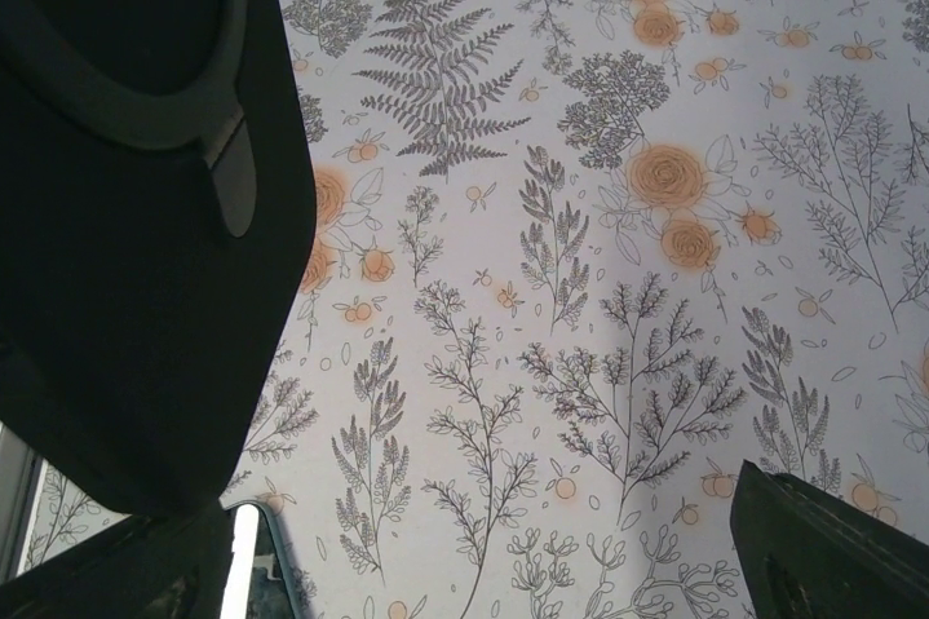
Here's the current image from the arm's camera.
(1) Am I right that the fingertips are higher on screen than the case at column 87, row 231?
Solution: No.
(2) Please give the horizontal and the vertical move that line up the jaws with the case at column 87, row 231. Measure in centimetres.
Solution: 3.9 cm left and 5.6 cm up to line up with the case at column 87, row 231.
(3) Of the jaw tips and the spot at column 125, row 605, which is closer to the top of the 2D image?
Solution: The jaw tips are nearer the top of the 2D image than the spot at column 125, row 605.
